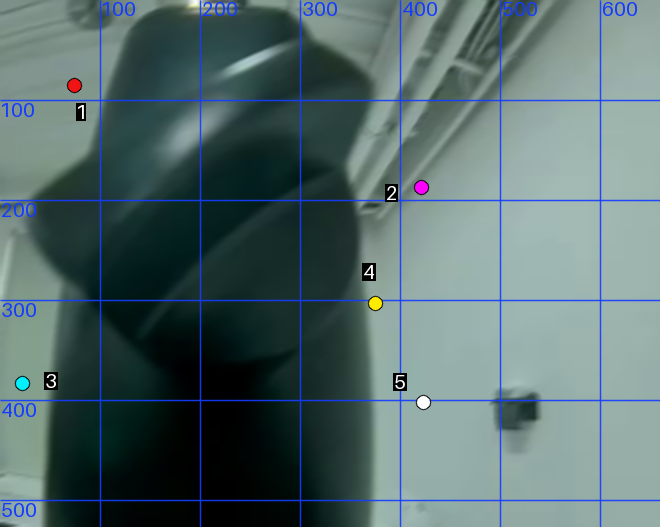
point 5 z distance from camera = 183 centimeters
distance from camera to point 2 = 216 centimeters
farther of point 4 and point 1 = Point 4
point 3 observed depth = 143 centimeters
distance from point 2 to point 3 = 311 centimeters
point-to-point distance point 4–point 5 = 92 centimeters
